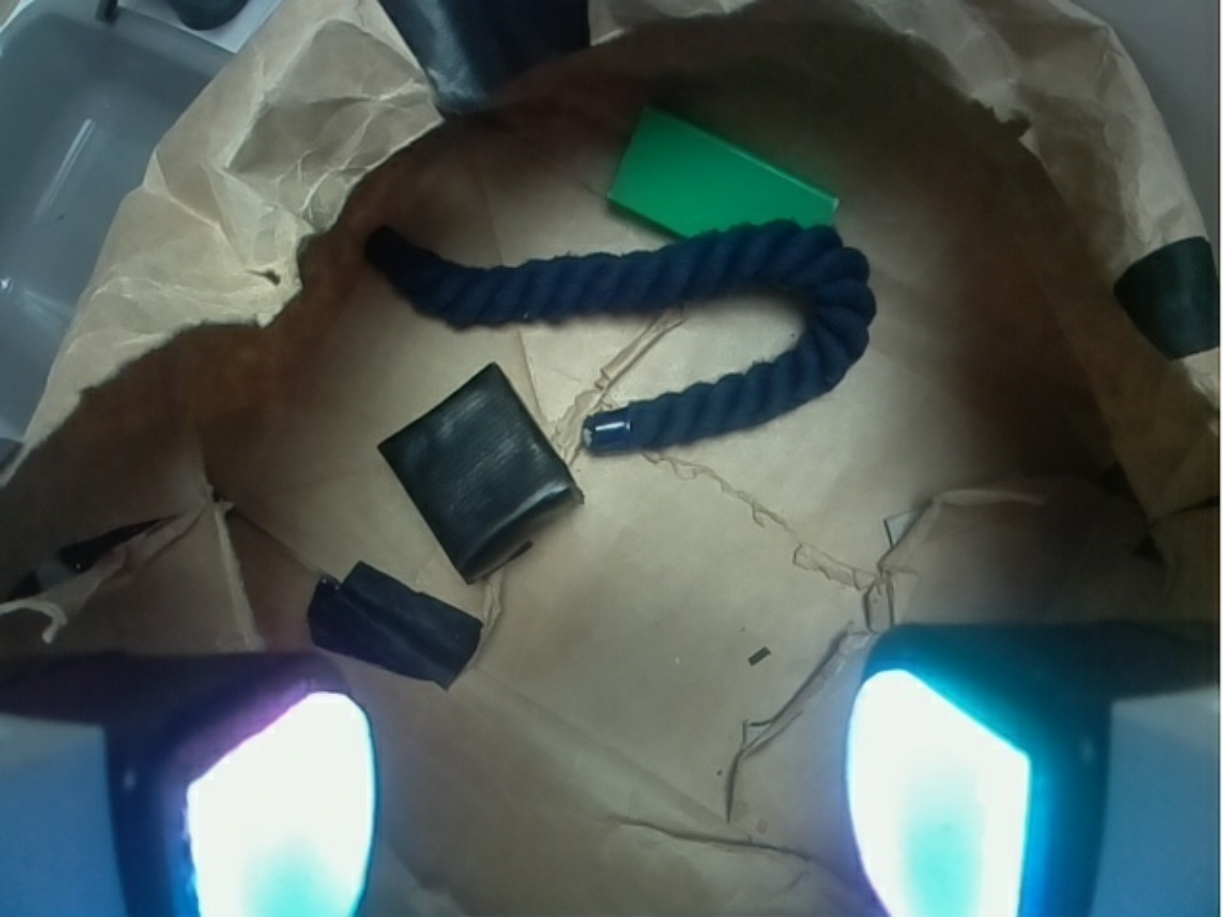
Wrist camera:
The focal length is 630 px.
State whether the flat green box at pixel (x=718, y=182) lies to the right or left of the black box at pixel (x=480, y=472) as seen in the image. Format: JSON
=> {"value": "right"}
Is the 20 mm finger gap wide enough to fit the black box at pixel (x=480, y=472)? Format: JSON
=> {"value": false}
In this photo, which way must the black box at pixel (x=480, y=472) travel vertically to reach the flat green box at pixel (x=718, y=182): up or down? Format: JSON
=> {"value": "up"}
